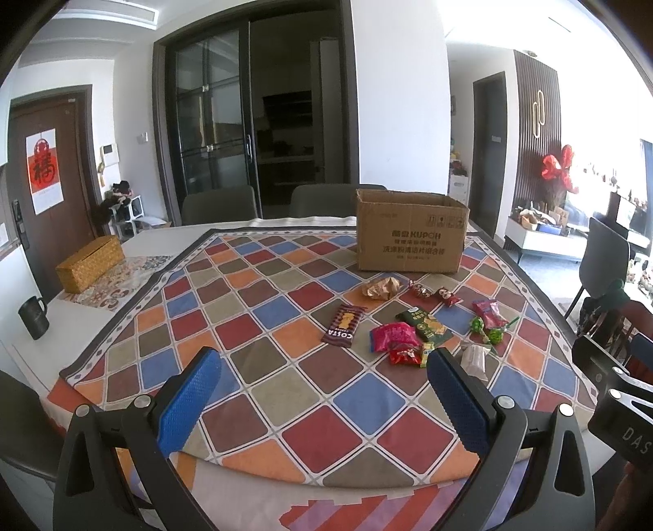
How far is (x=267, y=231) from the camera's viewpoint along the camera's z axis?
0.79 metres

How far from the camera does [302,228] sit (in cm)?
79.2

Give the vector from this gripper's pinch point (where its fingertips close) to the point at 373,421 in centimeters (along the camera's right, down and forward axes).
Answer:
(5.7, 12.8, 11.8)

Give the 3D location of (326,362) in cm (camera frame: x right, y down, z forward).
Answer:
(0.4, 11.6, 33.2)

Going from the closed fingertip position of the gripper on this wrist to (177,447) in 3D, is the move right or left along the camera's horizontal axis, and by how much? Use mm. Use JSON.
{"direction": "left", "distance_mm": 49}

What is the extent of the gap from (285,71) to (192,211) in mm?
2661

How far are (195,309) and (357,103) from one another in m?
1.44

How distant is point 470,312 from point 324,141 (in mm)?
1596

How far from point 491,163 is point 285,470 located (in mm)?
3761

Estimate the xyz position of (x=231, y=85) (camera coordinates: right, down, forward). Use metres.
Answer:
(-0.655, -1.372, 1.309)

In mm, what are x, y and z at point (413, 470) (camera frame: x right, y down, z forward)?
(92, 196, 187)

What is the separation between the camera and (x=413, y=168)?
1.41 metres

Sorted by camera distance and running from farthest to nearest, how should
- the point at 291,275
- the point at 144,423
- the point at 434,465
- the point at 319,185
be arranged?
the point at 319,185
the point at 291,275
the point at 434,465
the point at 144,423

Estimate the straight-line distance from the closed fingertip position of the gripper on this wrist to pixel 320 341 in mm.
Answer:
244

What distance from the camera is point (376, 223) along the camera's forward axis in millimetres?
472

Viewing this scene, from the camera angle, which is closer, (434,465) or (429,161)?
(434,465)

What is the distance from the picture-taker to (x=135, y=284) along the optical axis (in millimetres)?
535

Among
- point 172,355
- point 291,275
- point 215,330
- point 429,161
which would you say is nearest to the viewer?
point 172,355

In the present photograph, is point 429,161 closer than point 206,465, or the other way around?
point 206,465

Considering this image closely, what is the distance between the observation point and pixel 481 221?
2.99 meters

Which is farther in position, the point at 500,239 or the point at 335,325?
the point at 500,239

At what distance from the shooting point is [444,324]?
0.38 metres

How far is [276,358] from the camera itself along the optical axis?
13.41 inches

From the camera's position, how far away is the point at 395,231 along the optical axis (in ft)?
1.56

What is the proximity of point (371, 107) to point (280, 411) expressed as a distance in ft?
5.16

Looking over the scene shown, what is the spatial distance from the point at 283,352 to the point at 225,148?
5.777 feet

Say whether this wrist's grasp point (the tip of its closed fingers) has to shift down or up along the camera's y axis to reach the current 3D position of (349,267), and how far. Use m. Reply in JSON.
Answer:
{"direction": "up", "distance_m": 0.058}
